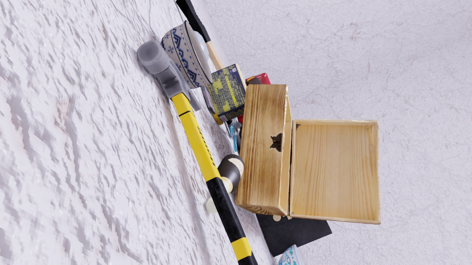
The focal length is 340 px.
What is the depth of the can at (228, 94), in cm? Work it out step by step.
Edges: (226, 67), (226, 121)
Real span parallel to the image plane ≈ 14.6 cm
Span in the image = 121 − 67 = 54 px
Distance = focal length × real span ÷ span in the image = 340 × 14.6 ÷ 54 = 91.9 cm
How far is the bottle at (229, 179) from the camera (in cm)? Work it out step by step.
Edges: (236, 154), (213, 213)
Real span parallel to the image plane ≈ 10.5 cm
Span in the image = √((236 − 213)² + (213 − 154)²) = 63 px
Distance = focal length × real span ÷ span in the image = 340 × 10.5 ÷ 63 = 56.7 cm
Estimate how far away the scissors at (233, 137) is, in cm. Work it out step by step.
Edges: (232, 119), (235, 152)
Real span parallel to the image plane ≈ 9.2 cm
Span in the image = √((235 − 232)² + (152 − 119)²) = 33 px
Distance = focal length × real span ÷ span in the image = 340 × 9.2 ÷ 33 = 94.8 cm
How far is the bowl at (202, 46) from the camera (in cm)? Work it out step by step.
Edges: (196, 31), (209, 58)
Real span parallel to the image plane ≈ 8.6 cm
Span in the image = √((209 − 196)² + (58 − 31)²) = 30 px
Distance = focal length × real span ÷ span in the image = 340 × 8.6 ÷ 30 = 97.5 cm
